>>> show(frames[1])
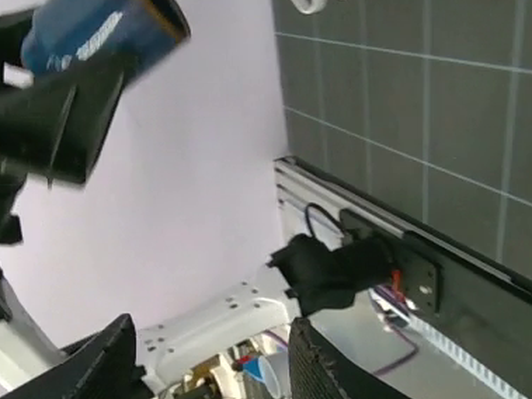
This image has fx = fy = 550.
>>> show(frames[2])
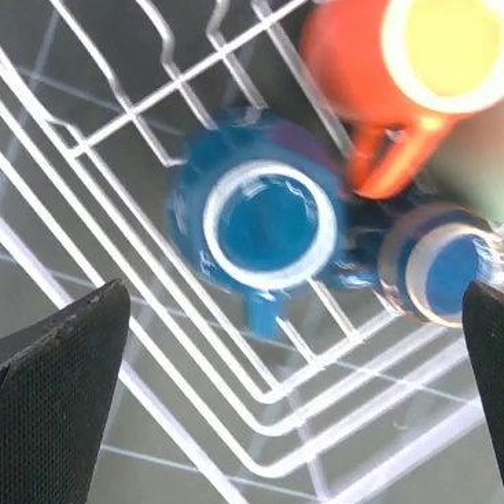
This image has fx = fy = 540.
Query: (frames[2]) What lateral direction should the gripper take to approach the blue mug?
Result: right
